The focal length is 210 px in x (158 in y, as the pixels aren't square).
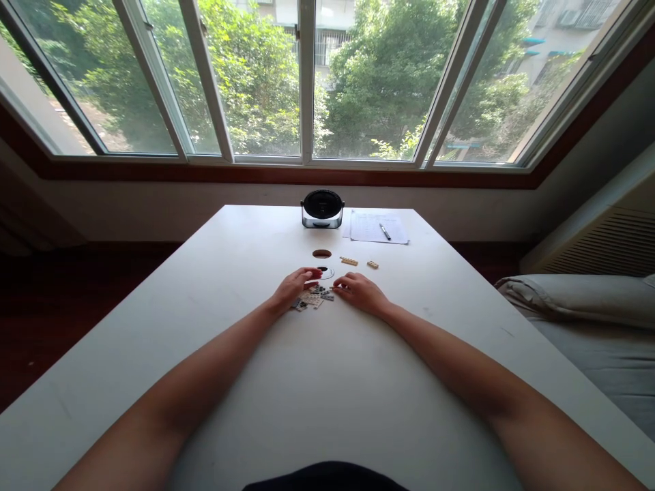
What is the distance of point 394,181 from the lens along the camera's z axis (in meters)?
1.401

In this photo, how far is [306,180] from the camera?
1.405 meters

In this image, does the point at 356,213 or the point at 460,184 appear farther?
the point at 460,184

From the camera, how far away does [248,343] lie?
14.69 inches

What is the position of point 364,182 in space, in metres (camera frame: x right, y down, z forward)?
(0.242, -0.563, 1.427)

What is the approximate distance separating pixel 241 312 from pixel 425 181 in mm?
1466

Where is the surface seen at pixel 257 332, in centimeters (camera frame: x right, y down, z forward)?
(-13.2, 21.5, 39.4)

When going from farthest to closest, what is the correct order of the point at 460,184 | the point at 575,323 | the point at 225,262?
1. the point at 460,184
2. the point at 575,323
3. the point at 225,262

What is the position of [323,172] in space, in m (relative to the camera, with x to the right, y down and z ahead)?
(-0.027, -0.615, 1.345)

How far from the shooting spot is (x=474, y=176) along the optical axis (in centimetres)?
144.9

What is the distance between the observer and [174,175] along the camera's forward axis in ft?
4.642

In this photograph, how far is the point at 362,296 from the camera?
18.31 inches

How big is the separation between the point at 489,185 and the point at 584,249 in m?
0.836

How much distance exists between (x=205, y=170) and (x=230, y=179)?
0.528 feet

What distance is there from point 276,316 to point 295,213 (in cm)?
65.1

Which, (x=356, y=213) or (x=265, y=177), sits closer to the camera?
(x=356, y=213)

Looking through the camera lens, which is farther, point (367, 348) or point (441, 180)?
point (441, 180)

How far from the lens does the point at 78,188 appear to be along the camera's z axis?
5.218 feet

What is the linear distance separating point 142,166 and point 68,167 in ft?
1.971

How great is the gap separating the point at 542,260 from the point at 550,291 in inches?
43.53

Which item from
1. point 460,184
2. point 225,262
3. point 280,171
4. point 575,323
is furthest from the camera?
point 460,184

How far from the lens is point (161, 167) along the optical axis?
1.345 meters

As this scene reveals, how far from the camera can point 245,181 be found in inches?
57.48
